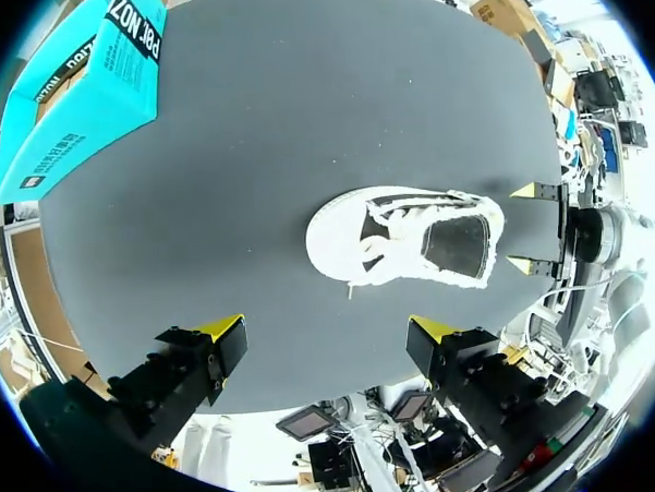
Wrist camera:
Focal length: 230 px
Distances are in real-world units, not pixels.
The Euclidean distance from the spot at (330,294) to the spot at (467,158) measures 27.2 cm.
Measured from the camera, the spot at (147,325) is 24.6 cm away.
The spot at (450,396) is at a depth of 6.2 cm.
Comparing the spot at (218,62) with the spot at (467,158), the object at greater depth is the spot at (467,158).
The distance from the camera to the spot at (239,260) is 25.1 cm.
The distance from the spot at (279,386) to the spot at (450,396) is 31.1 cm.
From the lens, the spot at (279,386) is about 30.0 cm away.
